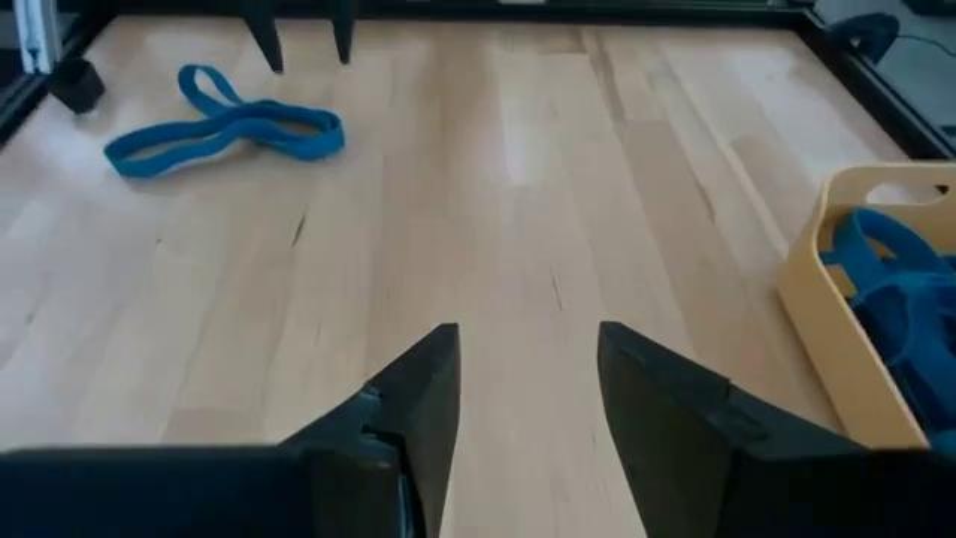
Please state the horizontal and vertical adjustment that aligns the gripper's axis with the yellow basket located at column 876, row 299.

right: 193 millimeters / down: 47 millimeters

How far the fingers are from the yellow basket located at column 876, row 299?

237 millimeters

